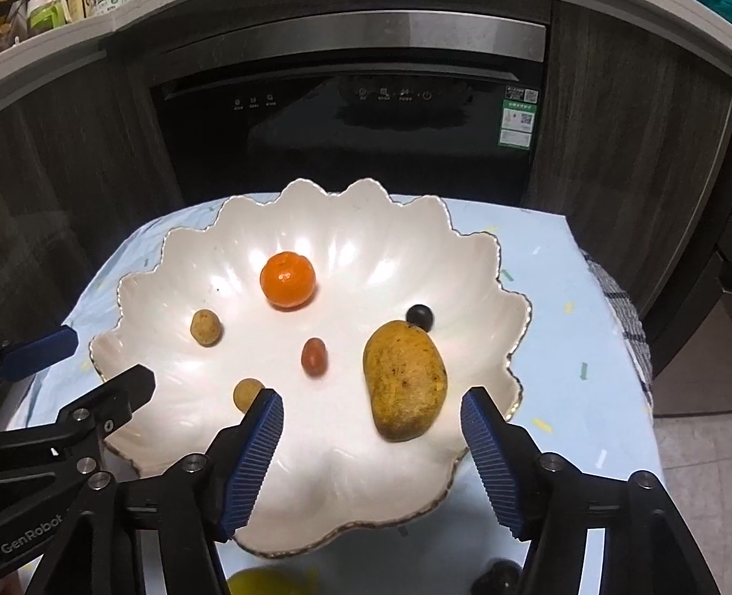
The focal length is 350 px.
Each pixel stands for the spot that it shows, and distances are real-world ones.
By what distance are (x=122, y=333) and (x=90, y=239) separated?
0.350m

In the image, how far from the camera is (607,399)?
0.644 feet

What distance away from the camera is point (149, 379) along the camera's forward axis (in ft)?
0.432

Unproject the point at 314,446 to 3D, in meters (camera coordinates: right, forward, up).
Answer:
(-0.032, 0.197, -0.090)

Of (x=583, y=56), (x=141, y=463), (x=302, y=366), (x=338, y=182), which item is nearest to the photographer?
(x=141, y=463)

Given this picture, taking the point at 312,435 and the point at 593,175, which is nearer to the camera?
the point at 312,435

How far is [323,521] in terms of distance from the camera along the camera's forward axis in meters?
0.134

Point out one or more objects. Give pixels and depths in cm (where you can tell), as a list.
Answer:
- white scalloped plate (367, 501): 14.8 cm
- small dark fruit (419, 317)
- small red fruit (315, 358): 22.4 cm
- yellow mango (405, 379): 18.8 cm
- orange mandarin (286, 279): 25.8 cm

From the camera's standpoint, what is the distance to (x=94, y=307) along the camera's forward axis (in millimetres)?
291

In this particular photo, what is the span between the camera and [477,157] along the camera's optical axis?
0.424m

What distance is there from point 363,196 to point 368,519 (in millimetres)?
243

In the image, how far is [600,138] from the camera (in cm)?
35.0

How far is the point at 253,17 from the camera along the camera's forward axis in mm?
325

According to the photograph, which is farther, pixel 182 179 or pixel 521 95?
pixel 182 179

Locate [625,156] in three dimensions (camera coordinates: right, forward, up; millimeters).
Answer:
(358, 352, 197)

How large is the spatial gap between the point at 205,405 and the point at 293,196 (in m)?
0.189

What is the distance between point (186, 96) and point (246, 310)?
1.300ft

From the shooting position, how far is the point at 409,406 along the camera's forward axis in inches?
7.09
